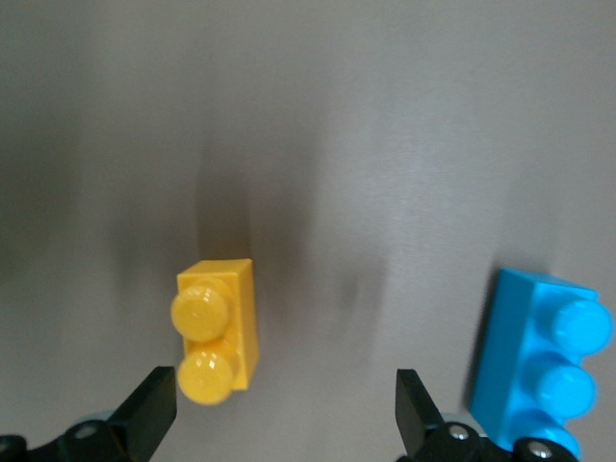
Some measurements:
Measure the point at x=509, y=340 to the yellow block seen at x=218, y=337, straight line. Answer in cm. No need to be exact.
15
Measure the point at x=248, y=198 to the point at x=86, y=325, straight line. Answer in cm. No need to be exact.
13
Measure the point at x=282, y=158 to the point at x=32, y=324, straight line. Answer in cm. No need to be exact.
18
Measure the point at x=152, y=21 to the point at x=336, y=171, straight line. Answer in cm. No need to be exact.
13
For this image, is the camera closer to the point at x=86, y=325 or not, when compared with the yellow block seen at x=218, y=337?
nope
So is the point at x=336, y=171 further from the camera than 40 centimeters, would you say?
nope
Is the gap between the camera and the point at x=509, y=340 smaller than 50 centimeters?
yep
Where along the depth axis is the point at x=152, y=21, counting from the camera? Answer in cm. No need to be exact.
20
